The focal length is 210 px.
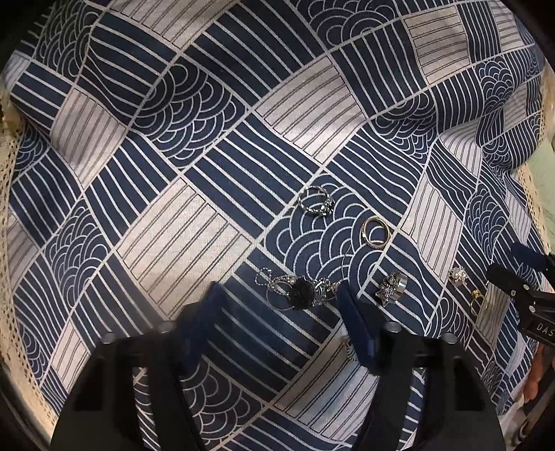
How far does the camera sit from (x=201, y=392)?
10.0cm

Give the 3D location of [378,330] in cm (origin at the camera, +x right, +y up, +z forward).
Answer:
(4.1, -4.0, 7.3)

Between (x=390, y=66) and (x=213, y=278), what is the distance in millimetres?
212

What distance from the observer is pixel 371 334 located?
0.233ft

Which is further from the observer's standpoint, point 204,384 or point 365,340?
point 204,384

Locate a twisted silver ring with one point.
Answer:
(316, 201)

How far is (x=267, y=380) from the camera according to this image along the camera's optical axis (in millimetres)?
108

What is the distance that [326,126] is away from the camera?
0.16 m

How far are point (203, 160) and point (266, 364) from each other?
0.14 metres

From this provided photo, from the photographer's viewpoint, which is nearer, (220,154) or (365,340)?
(365,340)

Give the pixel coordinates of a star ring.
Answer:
[392, 288]

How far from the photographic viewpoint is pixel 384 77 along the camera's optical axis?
128 millimetres

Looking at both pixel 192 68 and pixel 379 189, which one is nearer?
pixel 192 68

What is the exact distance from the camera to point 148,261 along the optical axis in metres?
0.12

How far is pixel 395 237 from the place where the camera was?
0.14 metres

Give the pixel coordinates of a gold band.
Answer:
(375, 231)

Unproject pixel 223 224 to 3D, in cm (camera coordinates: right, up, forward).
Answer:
(-3.4, 0.4, 13.3)

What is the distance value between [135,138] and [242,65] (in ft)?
0.34

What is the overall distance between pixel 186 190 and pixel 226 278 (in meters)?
0.07

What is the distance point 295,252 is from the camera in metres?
0.13
